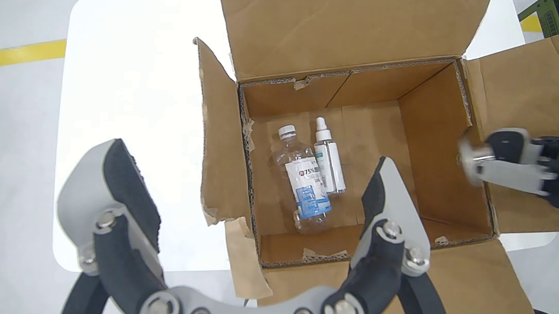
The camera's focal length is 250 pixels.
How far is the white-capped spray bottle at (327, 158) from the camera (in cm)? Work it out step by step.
Actual size ≈ 13.6 cm
Endpoints: (318, 117), (335, 192)
Size in pixels = √((335 − 318)² + (192 − 117)²) = 77 px
Depth = focal length × actual size ÷ size in pixels = 250 × 13.6 ÷ 77 = 44.2 cm
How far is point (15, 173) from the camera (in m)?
1.090
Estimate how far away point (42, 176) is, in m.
1.085
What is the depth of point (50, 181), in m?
1.080
